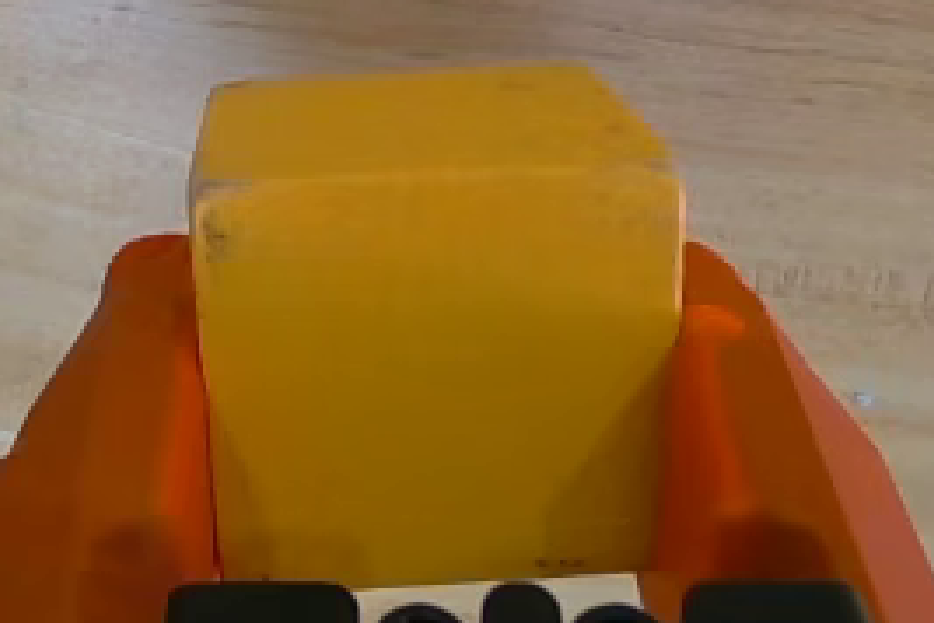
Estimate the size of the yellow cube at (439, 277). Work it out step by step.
True size ~ 4.7 cm
Opposite edges: (427, 75), (457, 578)
Apparent size = sqrt((457 - 427)**2 + (578 - 75)**2) = 504 px
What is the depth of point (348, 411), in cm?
11.8
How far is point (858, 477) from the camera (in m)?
0.103
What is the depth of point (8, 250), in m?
0.212
